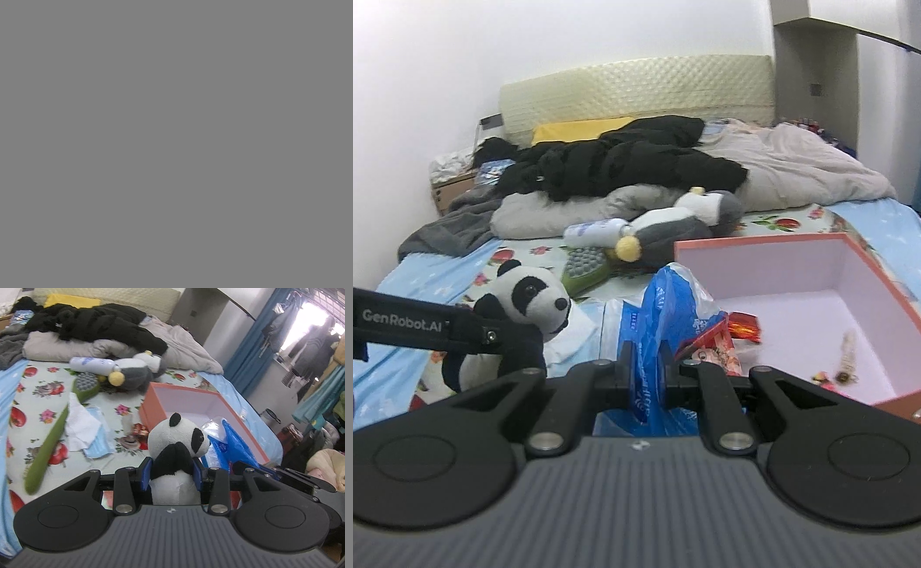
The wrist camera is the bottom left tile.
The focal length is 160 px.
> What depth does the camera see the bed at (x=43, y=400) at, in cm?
That's 39.2 centimeters.
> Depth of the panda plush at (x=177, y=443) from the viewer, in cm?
It's 13.9 centimeters away.
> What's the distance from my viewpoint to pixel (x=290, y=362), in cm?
137.1 centimeters.
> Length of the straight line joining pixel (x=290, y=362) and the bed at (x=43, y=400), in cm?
About 209.6 centimeters apart.
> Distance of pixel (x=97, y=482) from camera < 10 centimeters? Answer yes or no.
Yes
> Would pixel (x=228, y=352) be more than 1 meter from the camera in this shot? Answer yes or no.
Yes
